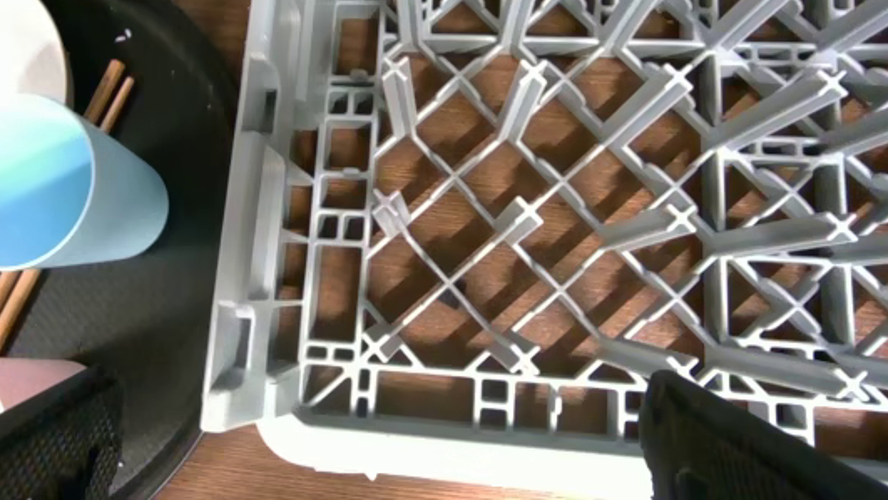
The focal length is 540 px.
the shallow black tray at [119, 315] distance along gripper axis: 17.6 cm
the light blue cup at [52, 199] left-right offset: 17.4 cm to the left
the shallow black tray at [119, 315] left/right of gripper: Left
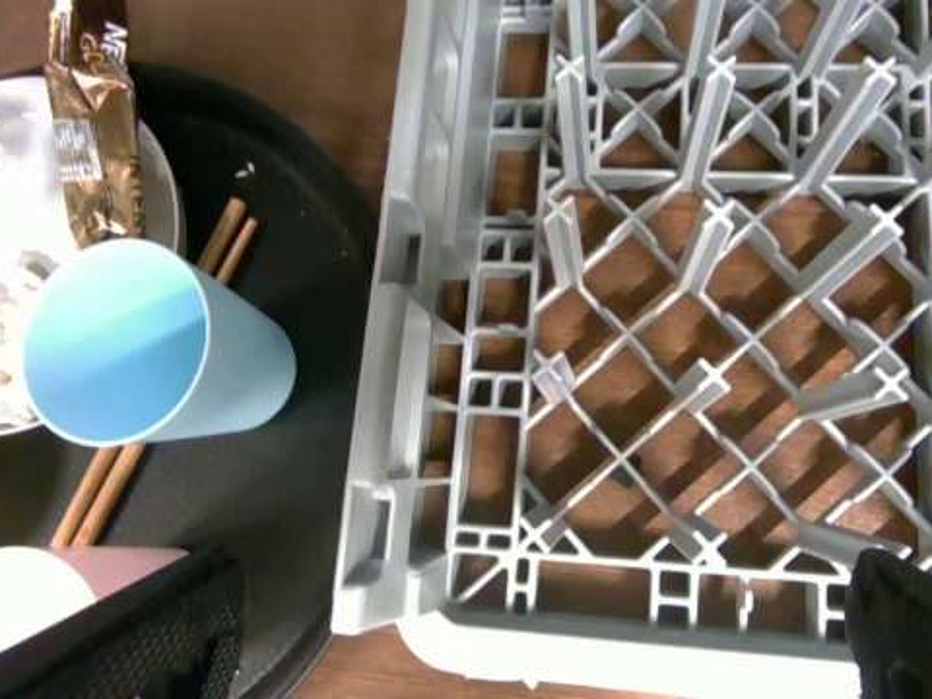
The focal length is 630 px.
the shallow black tray at [241, 492] distance along gripper axis: 17.3 cm
the light blue cup at [158, 362] left-right offset: 17.6 cm to the left
the shallow black tray at [241, 492] left/right of gripper: Left
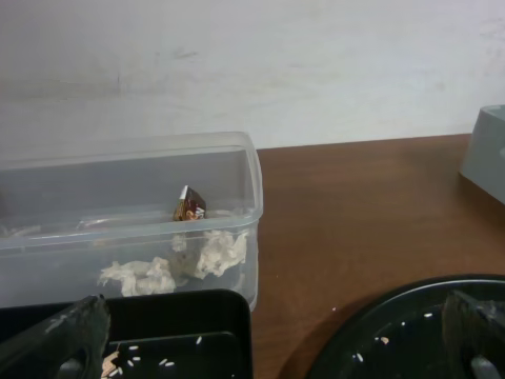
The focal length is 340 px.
the shallow black tray at [159, 321] distance along gripper axis: 13.3 cm
the shallow black tray at [159, 321] left-right offset: 9.7 cm to the left
